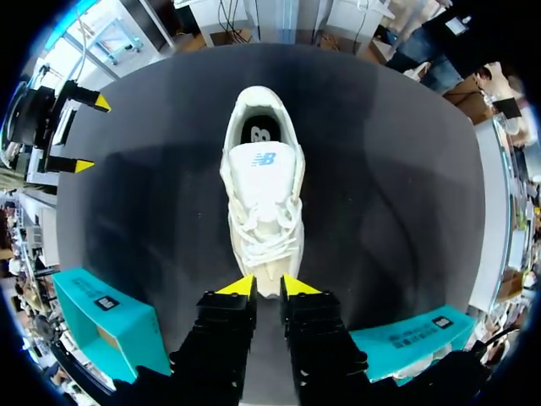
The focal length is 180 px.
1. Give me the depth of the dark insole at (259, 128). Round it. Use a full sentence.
The dark insole at (259, 128) has a depth from the camera of 9 inches.
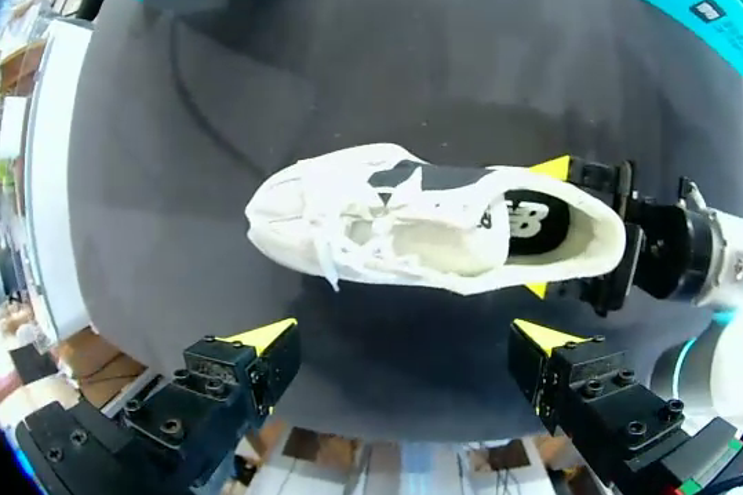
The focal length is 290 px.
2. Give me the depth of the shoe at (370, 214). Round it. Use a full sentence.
The shoe at (370, 214) has a depth from the camera of 7 inches.
